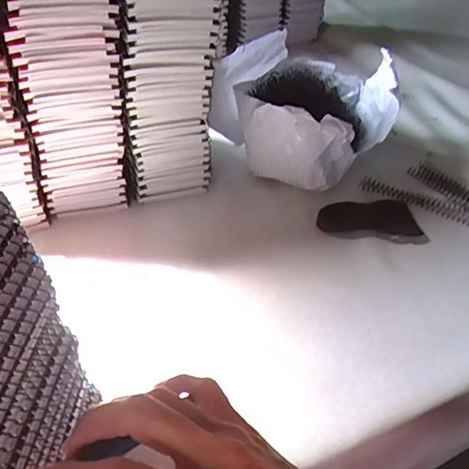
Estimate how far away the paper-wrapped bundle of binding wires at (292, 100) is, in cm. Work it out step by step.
Opposite edges: (210, 109), (399, 109)
Physical size ≈ 26.3 cm
Apparent size = 399 − 210 = 189 px
Focal length ≈ 460 px
Distance from the camera = focal length × physical size ÷ apparent size = 460 × 26.3 ÷ 189 = 64.0 cm
